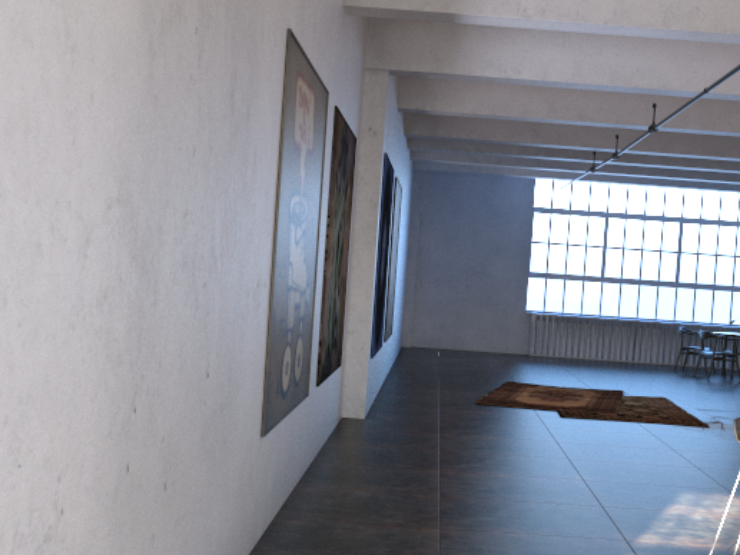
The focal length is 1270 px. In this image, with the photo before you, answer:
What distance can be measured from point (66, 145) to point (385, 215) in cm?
1110

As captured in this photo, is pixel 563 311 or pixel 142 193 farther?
pixel 563 311

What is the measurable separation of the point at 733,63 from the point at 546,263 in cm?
1338

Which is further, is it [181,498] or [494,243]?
[494,243]

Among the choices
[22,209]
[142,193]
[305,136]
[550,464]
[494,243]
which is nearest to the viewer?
[22,209]

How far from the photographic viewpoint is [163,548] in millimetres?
4329

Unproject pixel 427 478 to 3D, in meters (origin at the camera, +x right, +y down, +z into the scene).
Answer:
(0.42, 1.47, 9.19)

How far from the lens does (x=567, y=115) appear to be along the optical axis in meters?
15.3

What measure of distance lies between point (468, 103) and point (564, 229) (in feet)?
34.9

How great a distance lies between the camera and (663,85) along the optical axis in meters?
12.4

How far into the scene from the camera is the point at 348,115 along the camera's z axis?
430 inches

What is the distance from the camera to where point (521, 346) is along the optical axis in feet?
83.7

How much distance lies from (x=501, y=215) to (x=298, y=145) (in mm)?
18434

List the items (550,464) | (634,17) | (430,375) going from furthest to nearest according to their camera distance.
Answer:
(430,375) → (550,464) → (634,17)

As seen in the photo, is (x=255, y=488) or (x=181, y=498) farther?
(x=255, y=488)

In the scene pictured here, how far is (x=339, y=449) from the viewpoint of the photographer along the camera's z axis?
409 inches

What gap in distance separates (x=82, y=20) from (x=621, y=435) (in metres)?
10.3

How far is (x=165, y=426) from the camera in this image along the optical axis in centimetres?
423

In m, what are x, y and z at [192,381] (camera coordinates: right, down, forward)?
(-0.64, 0.38, 4.65)

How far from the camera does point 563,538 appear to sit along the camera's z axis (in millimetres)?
7293

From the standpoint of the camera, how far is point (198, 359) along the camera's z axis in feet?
15.5

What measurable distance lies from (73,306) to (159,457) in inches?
47.0

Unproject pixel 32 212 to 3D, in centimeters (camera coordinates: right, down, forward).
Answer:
(-71, -14, 274)
